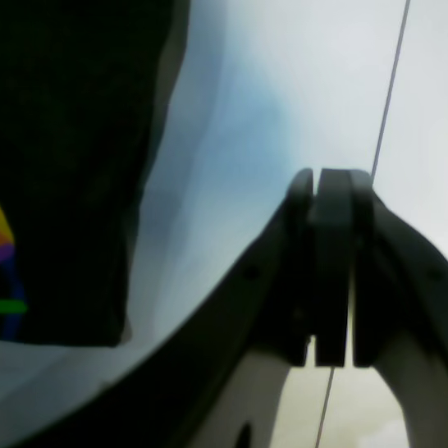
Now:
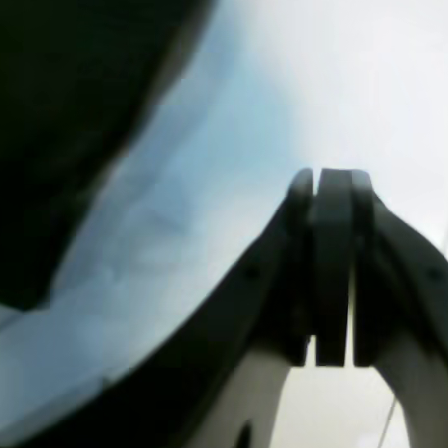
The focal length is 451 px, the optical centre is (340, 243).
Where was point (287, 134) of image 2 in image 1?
[200, 119]
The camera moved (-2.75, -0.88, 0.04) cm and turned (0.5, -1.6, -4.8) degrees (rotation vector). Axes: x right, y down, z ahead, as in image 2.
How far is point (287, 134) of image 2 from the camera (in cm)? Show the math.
In image 1: (200, 119)
Lens distortion: small
Corrected for the turn = (200, 119) rotated by (-0.5, 1.6, 4.8) degrees = (225, 114)
Parallax in x = 225 - 287 = -62 px
Pixels from centre = 225 - 340 = -115 px
Depth = (focal length · move right - pixels from centre · move ahead) / parallax = (451 · (-2.75) - (-115) · 0.04) / (-62) = (-1240.25 - (-4.6)) / (-62) = -1235.65 / (-62) = 19.9 cm
